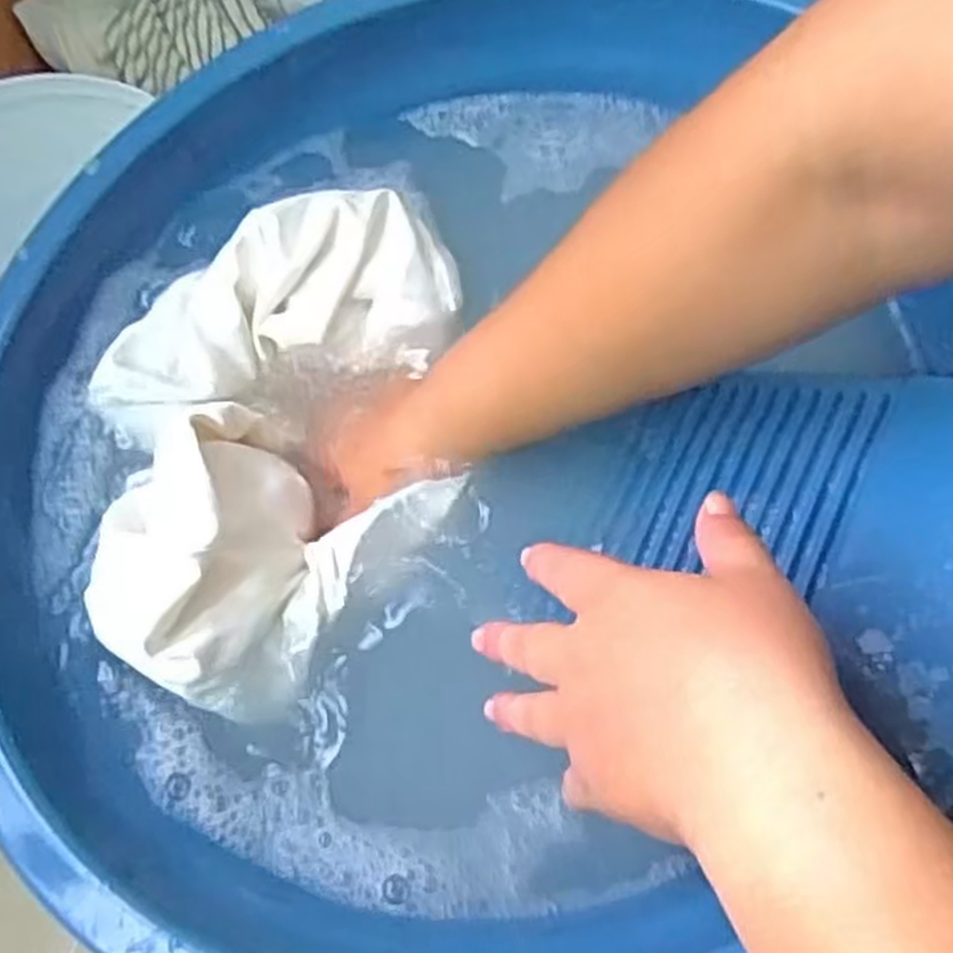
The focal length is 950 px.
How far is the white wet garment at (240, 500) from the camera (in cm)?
44.5
